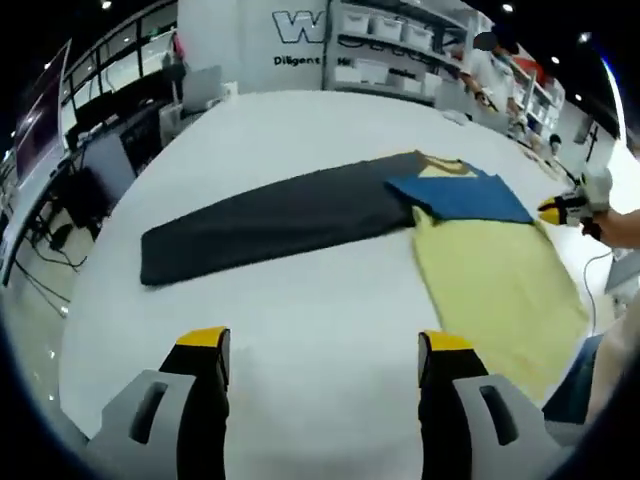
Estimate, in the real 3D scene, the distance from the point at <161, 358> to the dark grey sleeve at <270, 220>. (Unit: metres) 0.172 metres
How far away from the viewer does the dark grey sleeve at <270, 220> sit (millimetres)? 216 millimetres
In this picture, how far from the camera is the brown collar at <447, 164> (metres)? 0.353 metres
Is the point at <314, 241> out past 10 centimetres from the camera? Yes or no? yes
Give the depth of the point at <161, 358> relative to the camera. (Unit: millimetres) 111 millimetres
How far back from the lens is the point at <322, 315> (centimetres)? 15.4 centimetres
